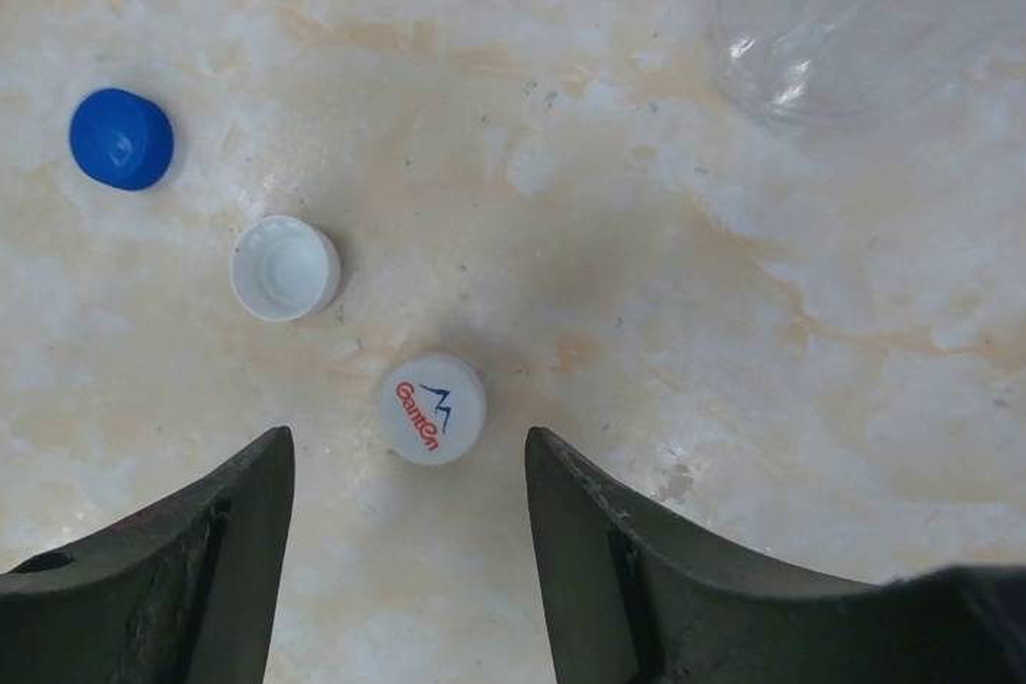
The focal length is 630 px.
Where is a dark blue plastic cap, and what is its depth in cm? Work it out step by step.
Pixel: (121, 138)
Opposite edges: (104, 182), (139, 94)
Apparent size = sqrt((139 - 104)^2 + (182 - 94)^2) = 95 px
Real size: about 2.9 cm
Depth = focal length * real size / apparent size = 630 * 2.9 / 95 = 19.2 cm
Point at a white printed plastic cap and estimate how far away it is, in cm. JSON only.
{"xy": [432, 408], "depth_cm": 18.2}
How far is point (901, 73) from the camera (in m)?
0.163
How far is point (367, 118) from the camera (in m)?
0.190
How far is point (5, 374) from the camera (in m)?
0.222
